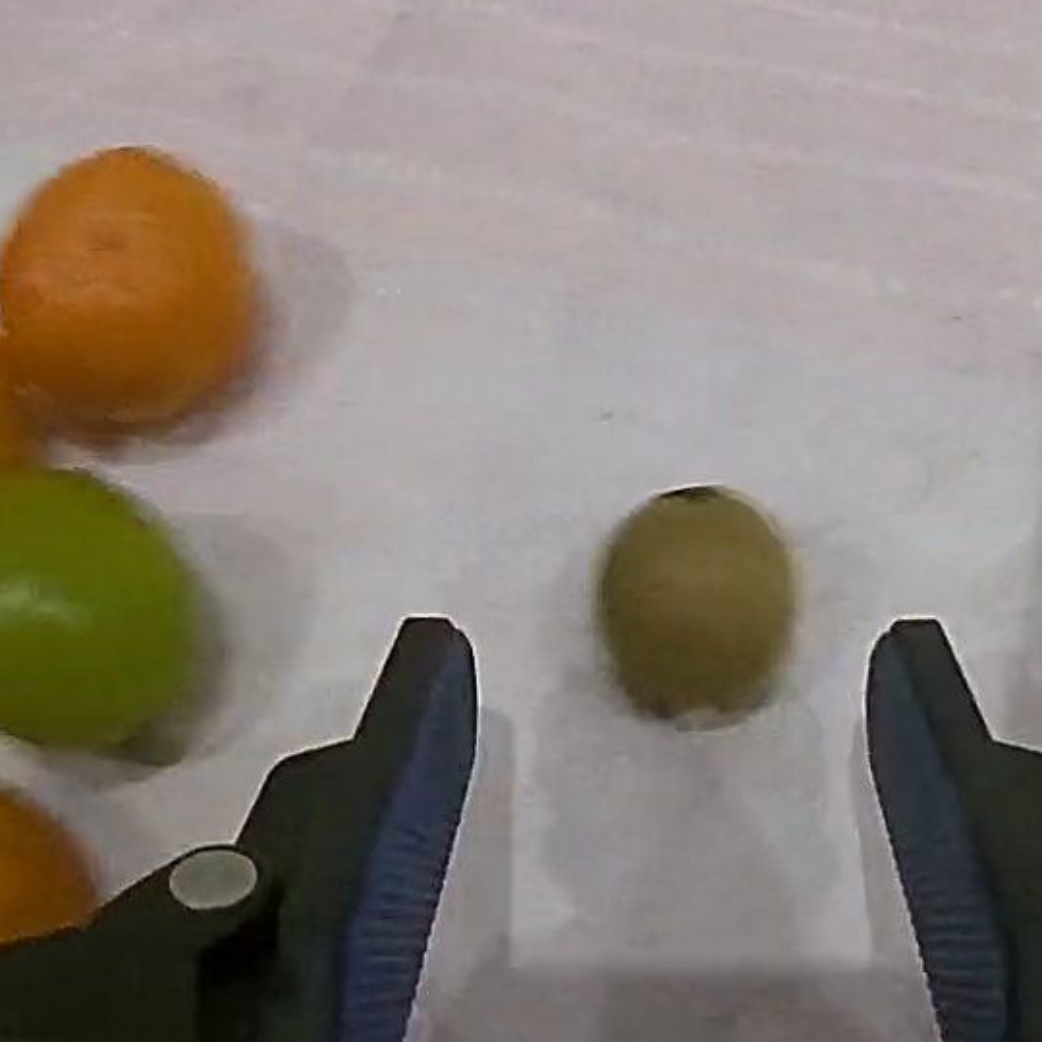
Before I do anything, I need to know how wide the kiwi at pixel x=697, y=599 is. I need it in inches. 0.9 inches
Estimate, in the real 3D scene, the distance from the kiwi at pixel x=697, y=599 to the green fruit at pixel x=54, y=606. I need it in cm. 7.4 centimetres
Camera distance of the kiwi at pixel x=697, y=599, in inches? 5.1 inches
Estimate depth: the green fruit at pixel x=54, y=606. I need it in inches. 4.8 inches
